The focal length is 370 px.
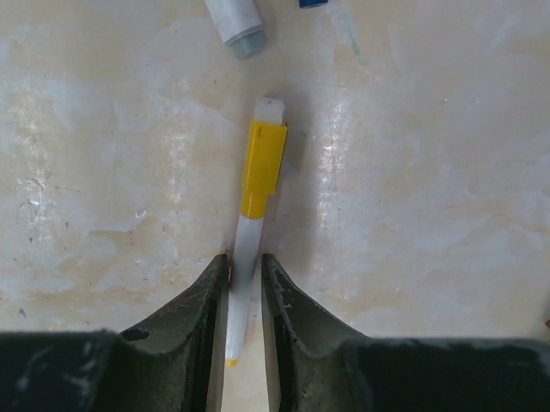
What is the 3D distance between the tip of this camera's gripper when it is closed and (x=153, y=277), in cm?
4.1

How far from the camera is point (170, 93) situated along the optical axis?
5.00 inches

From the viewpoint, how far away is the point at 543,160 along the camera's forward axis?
0.137 m

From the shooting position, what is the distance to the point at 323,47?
4.83 inches

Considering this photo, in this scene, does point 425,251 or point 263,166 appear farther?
point 425,251

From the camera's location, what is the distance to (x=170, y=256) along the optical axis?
0.150 metres

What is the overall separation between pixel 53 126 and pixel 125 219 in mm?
42

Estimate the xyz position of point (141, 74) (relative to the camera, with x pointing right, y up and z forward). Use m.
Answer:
(-0.046, 0.045, 0.125)

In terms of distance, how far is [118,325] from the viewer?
0.534 ft

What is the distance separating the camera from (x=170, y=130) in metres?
0.132

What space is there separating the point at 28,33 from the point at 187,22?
5.4 centimetres

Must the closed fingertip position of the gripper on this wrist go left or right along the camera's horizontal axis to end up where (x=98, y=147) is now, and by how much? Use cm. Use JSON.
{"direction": "left", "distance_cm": 5.3}

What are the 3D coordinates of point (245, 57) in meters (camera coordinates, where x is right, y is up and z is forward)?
(-0.010, 0.049, 0.123)

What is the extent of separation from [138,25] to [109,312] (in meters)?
0.117

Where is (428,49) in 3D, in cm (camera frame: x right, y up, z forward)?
(5.0, 5.1, 12.3)

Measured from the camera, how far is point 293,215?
144 millimetres

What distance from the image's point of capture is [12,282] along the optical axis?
0.506 ft

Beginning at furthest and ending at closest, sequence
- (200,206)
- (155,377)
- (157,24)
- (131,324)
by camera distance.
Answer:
(131,324) → (200,206) → (157,24) → (155,377)

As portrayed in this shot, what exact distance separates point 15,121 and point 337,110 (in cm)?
11.6

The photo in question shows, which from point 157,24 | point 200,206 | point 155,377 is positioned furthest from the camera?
point 200,206

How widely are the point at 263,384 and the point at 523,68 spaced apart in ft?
0.540

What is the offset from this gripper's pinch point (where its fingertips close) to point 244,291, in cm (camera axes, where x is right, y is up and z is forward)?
(-0.1, -1.3, 0.3)

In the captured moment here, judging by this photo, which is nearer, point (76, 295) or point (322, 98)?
point (322, 98)

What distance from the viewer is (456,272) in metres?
0.154

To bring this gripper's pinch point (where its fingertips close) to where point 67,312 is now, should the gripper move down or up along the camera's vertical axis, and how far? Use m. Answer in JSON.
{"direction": "down", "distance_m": 0.026}

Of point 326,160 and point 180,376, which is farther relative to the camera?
point 326,160

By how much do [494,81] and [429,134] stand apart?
0.085 ft
